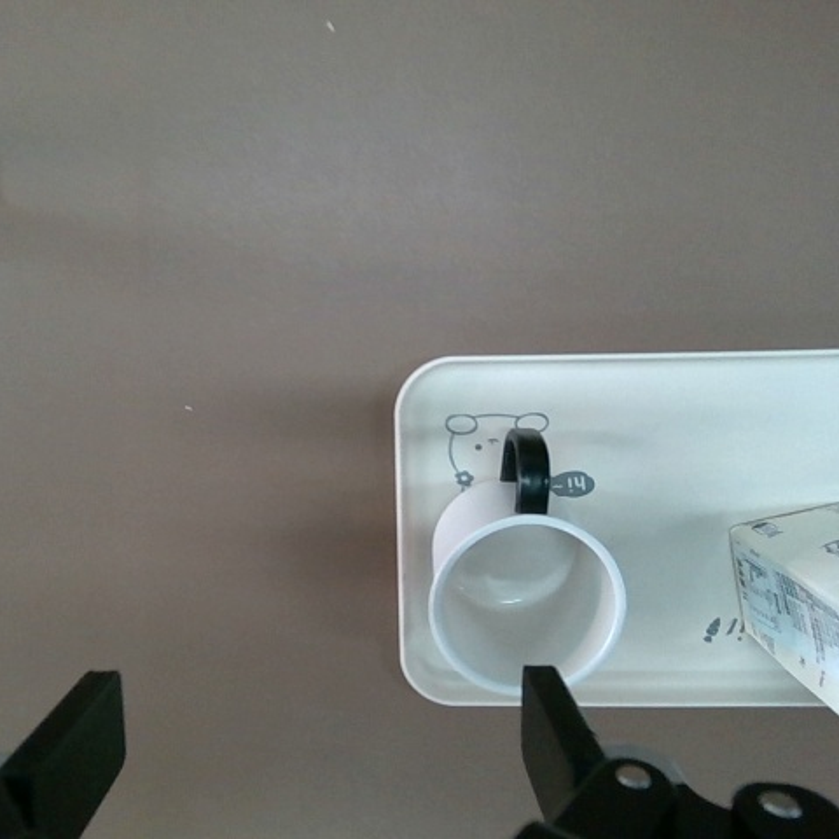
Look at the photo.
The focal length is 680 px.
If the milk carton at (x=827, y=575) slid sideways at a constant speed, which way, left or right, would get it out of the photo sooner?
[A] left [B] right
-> B
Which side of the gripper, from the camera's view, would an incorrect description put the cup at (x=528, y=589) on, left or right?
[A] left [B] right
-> A
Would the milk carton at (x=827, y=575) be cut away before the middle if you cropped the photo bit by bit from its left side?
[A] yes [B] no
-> B
